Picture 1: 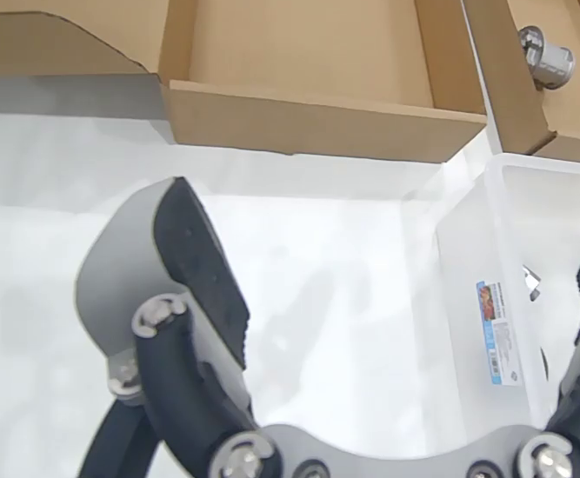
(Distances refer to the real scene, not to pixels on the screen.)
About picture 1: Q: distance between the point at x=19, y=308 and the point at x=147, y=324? 21.0 cm
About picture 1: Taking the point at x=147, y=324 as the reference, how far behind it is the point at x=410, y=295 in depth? 20.9 cm
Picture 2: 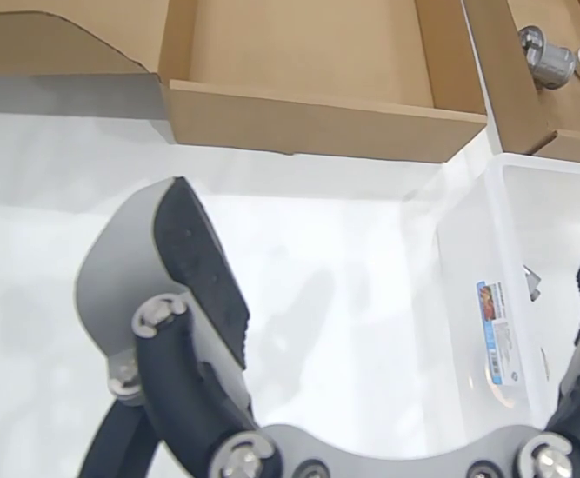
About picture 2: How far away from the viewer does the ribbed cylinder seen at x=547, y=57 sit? 33.7 cm
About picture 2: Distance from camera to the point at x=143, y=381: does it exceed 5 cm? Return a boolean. true
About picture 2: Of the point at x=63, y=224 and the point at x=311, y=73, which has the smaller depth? the point at x=63, y=224
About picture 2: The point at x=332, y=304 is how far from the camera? 28.5 cm
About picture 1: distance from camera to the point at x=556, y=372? 30.7 cm
